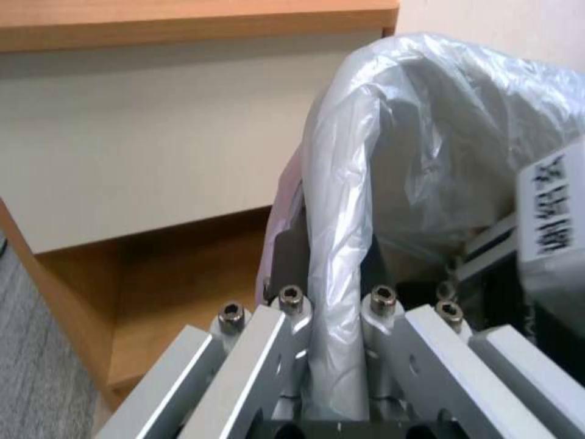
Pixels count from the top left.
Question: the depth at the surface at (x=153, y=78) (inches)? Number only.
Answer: 9.5

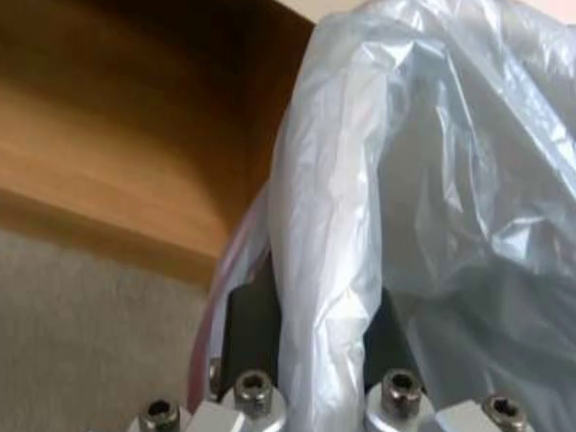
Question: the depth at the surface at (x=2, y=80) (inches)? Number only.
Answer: 15.6

